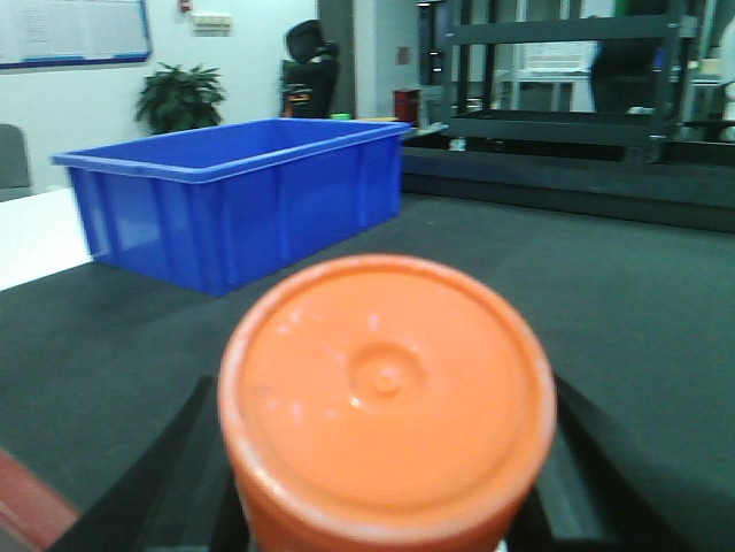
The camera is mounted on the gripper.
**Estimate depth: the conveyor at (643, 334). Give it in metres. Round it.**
Roughly 0.62 m

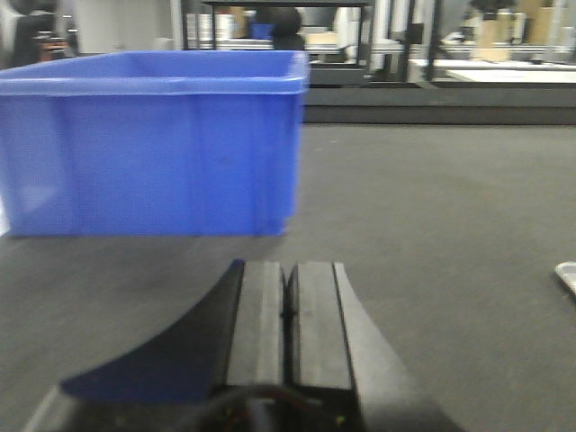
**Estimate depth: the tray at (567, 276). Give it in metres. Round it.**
Roughly 0.41 m

